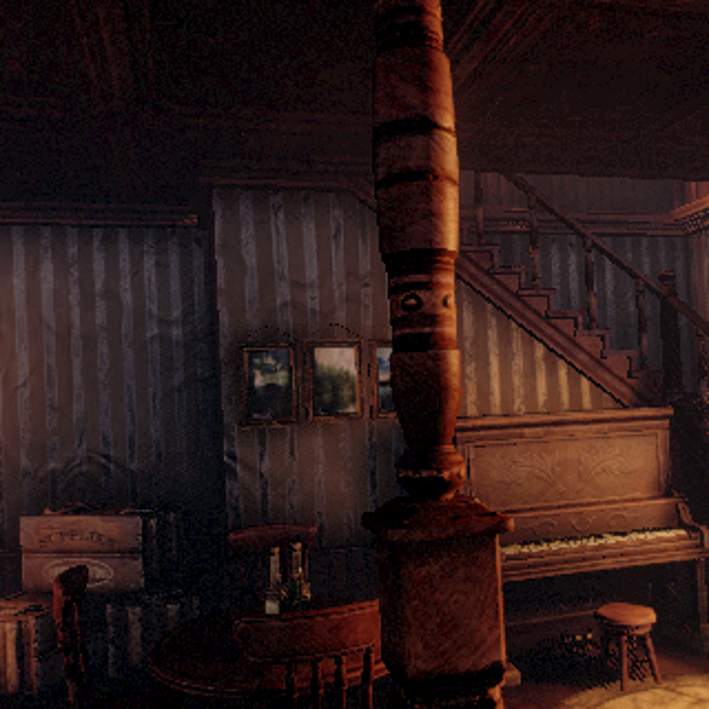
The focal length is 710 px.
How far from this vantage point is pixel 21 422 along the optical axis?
21.1 ft

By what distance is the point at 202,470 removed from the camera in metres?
6.73

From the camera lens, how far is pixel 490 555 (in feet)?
6.51

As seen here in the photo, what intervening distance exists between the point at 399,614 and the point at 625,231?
22.7 feet

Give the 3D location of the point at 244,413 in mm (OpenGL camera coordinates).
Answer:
(-848, -472, -5567)

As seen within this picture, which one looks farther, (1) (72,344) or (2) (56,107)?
(1) (72,344)

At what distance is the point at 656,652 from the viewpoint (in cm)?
520

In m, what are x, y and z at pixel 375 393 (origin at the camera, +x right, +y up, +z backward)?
(0.18, -0.33, -5.82)

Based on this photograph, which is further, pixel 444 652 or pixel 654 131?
pixel 654 131

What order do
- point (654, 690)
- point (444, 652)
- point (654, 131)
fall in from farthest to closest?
point (654, 131) > point (654, 690) > point (444, 652)

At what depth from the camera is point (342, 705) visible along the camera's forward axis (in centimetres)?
265

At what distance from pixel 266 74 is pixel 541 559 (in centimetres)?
370

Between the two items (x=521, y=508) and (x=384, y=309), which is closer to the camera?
(x=521, y=508)

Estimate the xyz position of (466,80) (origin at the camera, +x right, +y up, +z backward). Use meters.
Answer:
(0.70, 1.67, -4.42)

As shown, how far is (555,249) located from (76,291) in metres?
4.91

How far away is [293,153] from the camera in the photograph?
5567 mm

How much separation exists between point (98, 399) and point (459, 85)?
13.8 feet

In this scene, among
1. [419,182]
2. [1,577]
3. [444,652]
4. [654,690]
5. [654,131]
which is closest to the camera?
[444,652]

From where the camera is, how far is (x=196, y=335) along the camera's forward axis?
6828 millimetres

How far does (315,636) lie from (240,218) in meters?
3.84

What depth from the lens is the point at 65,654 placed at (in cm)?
328

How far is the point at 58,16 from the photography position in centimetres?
360

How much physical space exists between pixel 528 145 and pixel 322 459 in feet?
9.72
